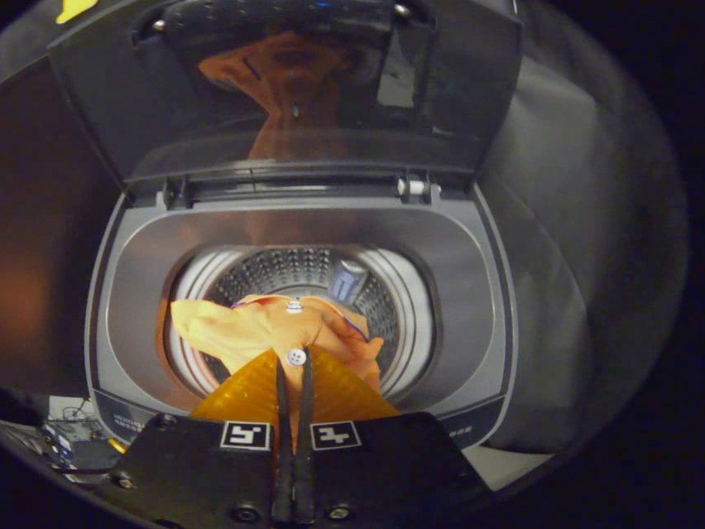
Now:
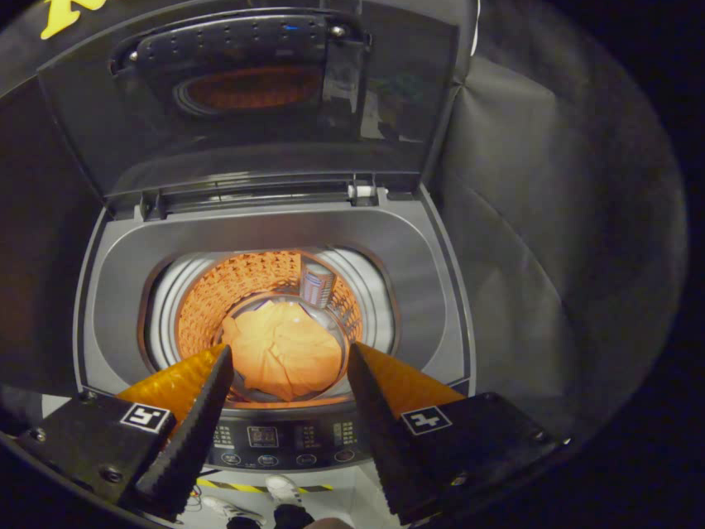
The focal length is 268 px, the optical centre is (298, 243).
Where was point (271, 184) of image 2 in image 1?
[313, 174]
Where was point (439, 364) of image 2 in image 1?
[481, 379]
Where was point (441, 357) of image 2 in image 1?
[483, 371]
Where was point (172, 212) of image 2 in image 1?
[199, 200]
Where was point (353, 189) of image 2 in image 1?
[405, 185]
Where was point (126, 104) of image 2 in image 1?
[148, 81]
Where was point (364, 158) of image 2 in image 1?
[417, 151]
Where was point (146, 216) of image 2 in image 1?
[170, 204]
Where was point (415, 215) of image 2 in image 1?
[468, 217]
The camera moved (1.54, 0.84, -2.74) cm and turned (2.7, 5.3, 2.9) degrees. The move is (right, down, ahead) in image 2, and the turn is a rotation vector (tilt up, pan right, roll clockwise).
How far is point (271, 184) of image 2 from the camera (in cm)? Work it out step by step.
Match in image 1: (313, 174)
Lens distortion: too large to triangulate
Depth ≈ 26.4 cm
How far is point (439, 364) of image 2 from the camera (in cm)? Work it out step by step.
Match in image 1: (481, 379)
Lens distortion: too large to triangulate
Depth ≈ 18.0 cm
